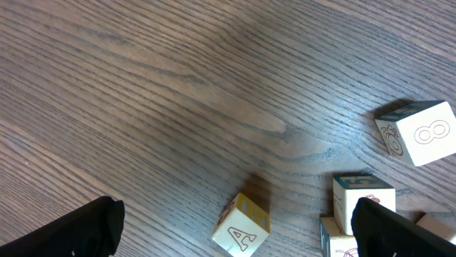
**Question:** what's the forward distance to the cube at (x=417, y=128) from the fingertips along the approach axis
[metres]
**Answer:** 0.053

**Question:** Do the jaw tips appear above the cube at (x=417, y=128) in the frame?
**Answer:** no

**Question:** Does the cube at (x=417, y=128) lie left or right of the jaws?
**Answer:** right

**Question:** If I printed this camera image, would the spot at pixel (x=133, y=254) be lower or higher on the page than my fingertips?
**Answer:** lower

